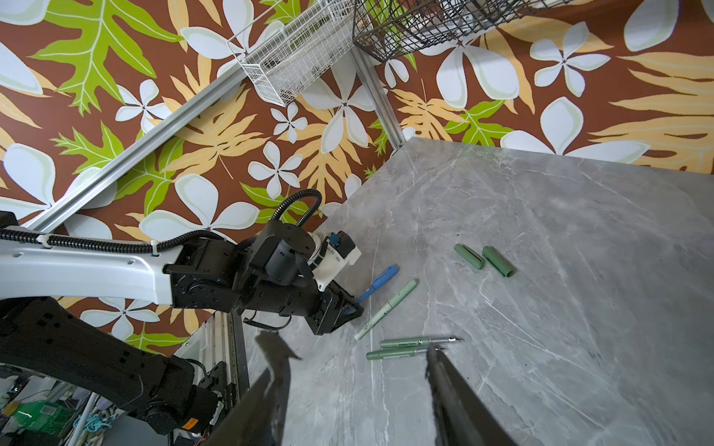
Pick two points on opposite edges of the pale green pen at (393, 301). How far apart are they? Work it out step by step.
Physical size ≈ 14.1 cm
Edge pixels: (355, 338), (416, 280)
Apparent size = sqrt((416 - 355)^2 + (338 - 280)^2) = 84 px
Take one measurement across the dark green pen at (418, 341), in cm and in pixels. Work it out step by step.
Physical size ≈ 11.8 cm
Edge pixels: (380, 345), (458, 338)
Apparent size = sqrt((458 - 380)^2 + (345 - 338)^2) = 78 px
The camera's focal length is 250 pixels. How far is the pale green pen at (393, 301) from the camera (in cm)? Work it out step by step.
Depth = focal length * physical size / apparent size = 250 * 14.1 / 84 = 42.0 cm
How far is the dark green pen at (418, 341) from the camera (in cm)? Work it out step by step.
Depth = focal length * physical size / apparent size = 250 * 11.8 / 78 = 37.8 cm
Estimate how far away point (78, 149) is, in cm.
50.5
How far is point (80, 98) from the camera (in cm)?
48.6
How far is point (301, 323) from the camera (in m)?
0.529
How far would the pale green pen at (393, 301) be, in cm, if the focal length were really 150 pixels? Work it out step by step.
Depth = focal length * physical size / apparent size = 150 * 14.1 / 84 = 25.2 cm
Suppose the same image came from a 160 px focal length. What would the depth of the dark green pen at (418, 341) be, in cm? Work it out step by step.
Depth = focal length * physical size / apparent size = 160 * 11.8 / 78 = 24.2 cm
